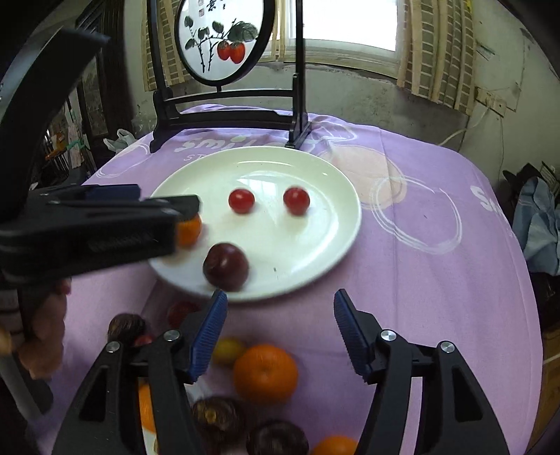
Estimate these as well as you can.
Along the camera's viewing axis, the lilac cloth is 0.199 m out.
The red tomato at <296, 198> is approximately 0.028 m in width.
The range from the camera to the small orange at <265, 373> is 0.118 m.
